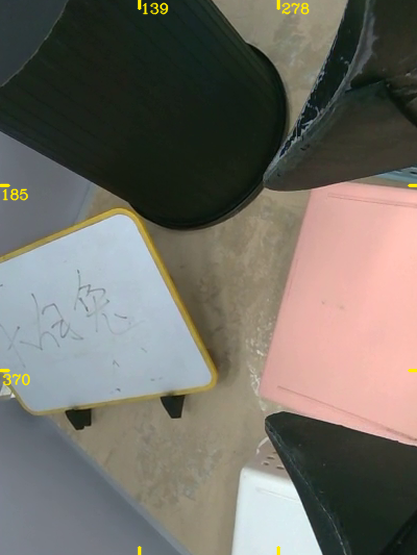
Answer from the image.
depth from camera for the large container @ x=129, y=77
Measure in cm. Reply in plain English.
I'd estimate 27.8 cm.
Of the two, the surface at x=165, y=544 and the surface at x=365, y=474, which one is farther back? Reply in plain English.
That's the surface at x=165, y=544.
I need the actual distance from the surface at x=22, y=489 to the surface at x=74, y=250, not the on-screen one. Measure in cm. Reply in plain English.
My estimate is 30.8 cm.
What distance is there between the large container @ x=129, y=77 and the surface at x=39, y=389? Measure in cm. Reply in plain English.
It comes to 40.3 cm.
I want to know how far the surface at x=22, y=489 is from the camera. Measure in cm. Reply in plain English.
I'd say 48.0 cm.
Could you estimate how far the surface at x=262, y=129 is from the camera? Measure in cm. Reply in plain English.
It's roughly 41.1 cm from the lens.
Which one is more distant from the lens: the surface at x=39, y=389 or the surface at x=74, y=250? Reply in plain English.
The surface at x=39, y=389 lies farther out.
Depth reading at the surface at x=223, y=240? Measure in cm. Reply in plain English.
The surface at x=223, y=240 sits about 47.0 cm away.
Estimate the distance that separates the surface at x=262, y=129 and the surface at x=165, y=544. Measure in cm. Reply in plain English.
About 48.5 cm, straight-line.
